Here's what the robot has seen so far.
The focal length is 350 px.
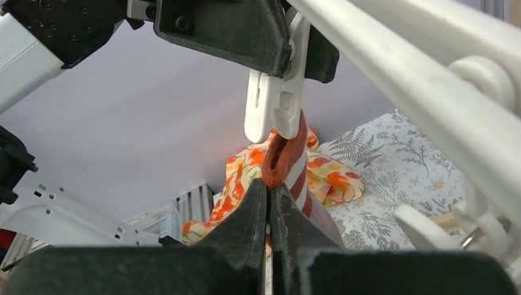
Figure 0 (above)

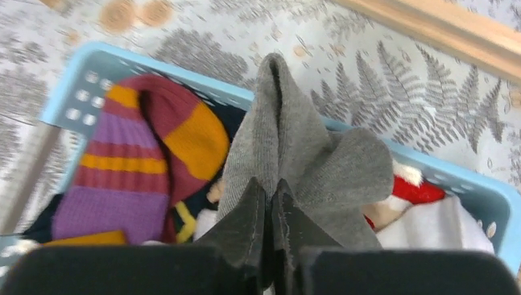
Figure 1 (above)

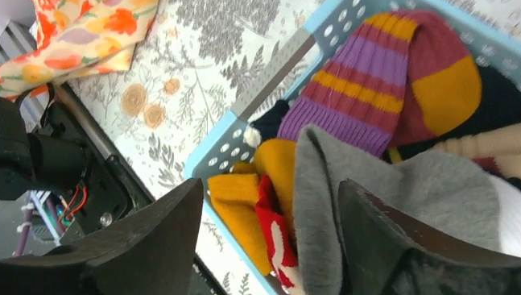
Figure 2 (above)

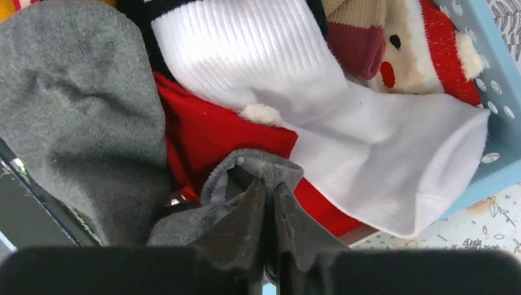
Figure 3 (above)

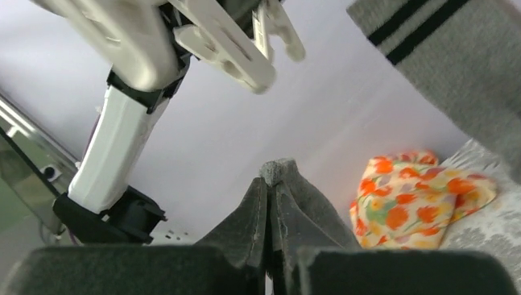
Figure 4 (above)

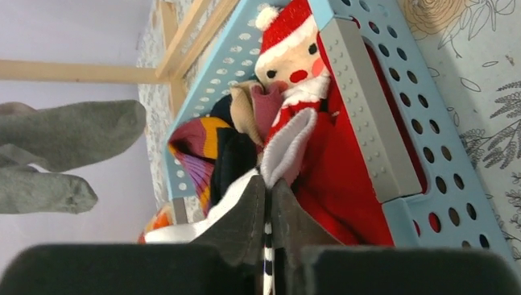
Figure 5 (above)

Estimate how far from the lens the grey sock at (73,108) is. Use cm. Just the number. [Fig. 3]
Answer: 15.5
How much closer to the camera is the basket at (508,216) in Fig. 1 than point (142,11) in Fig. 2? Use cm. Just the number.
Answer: 24.1
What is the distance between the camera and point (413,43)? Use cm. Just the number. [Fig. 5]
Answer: 19.8
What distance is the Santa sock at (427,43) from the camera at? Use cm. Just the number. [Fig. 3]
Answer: 17.8
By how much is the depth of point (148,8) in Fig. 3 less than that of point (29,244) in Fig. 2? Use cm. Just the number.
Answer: 28.2
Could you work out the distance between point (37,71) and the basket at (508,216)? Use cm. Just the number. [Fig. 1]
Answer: 40.8
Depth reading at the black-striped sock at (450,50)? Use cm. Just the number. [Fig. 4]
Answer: 22.6
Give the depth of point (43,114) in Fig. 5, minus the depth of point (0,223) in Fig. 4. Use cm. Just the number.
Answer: -211.1
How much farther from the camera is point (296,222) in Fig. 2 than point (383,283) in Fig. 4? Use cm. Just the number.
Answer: 11.8
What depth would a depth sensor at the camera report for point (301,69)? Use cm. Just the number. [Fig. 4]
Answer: 71.1
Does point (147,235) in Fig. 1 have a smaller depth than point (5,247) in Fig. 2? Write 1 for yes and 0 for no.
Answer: 1
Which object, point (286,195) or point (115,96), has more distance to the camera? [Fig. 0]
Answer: point (115,96)
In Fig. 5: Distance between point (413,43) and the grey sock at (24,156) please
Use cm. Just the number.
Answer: 36.4
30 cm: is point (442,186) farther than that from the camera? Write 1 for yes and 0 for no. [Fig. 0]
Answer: 1
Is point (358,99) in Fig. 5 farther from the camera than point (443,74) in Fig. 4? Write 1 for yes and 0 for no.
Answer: 0
